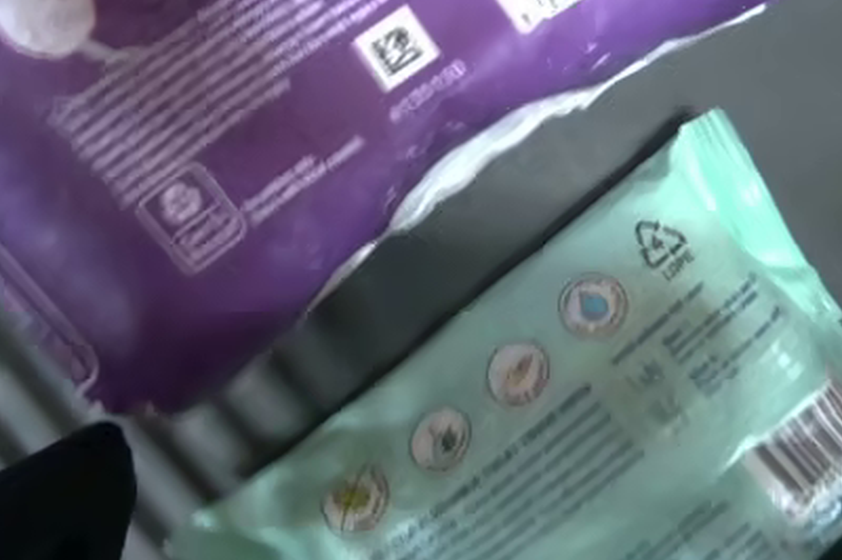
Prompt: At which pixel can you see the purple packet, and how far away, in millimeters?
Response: column 222, row 91, 87 mm

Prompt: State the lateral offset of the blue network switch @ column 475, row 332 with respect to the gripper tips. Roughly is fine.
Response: I'd need a view that shows the blue network switch, and this one doesn't.

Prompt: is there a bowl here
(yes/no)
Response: No.

